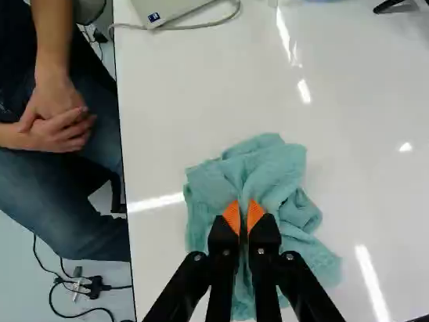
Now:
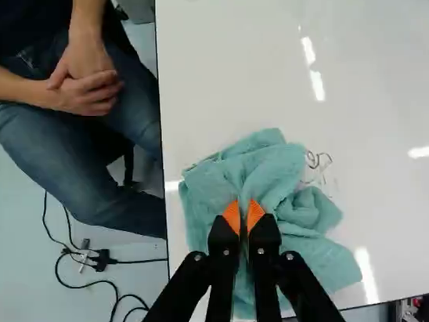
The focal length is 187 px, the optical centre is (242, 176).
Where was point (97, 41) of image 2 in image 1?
[64, 80]
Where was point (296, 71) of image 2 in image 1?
[255, 106]
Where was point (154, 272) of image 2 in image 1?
hidden
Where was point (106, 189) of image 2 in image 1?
[88, 223]
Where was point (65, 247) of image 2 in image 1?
[57, 276]
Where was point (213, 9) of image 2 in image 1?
[171, 47]
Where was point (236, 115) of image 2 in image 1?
[197, 155]
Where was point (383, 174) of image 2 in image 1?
[345, 205]
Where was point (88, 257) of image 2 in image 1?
[81, 285]
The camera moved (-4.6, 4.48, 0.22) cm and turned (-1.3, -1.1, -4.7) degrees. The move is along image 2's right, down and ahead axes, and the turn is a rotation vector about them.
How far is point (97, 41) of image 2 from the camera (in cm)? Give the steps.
Match in image 1: (64, 80)
Lens distortion: too large to triangulate
Depth by eye: about 39.8 cm
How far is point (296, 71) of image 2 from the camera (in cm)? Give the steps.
Match in image 1: (255, 106)
Lens distortion: small
With the camera's turn undone = (255, 106) rotated by (1.3, 1.1, 4.7) degrees = (265, 102)
Disparity in x = 265 - 296 = -31 px
Pixels from centre = 265 - 242 = 23 px
Depth = (focal length * move right - pixels from centre * move ahead) / disparity = (187 * (-4.6) - 23 * 0.22) / (-31) = (-860.2 - 5.06) / (-31) = -865.26 / (-31) = 27.9 cm
